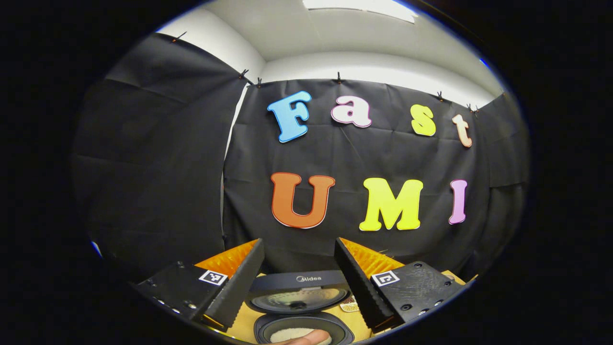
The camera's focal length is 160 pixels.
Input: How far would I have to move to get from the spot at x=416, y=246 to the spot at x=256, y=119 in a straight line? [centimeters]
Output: Approximately 116.1 centimeters
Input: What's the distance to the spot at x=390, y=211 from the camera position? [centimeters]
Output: Approximately 60.6 centimeters
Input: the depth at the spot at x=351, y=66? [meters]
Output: Approximately 0.838 meters
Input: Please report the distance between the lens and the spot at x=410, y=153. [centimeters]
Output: Approximately 62.7 centimeters
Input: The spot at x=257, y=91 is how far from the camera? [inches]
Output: Approximately 32.3 inches
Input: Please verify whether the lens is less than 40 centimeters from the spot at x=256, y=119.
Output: No
